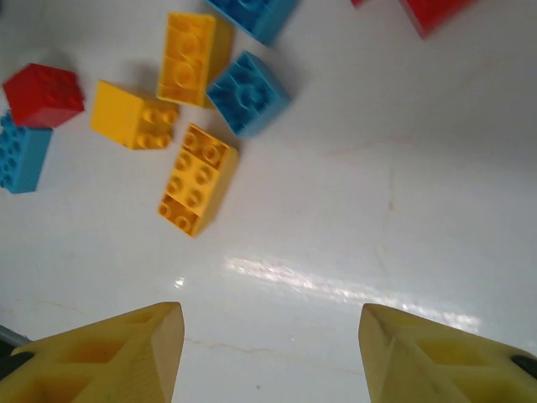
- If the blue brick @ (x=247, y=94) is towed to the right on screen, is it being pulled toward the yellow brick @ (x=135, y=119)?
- No
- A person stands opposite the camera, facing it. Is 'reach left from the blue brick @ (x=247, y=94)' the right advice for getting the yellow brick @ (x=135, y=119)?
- No
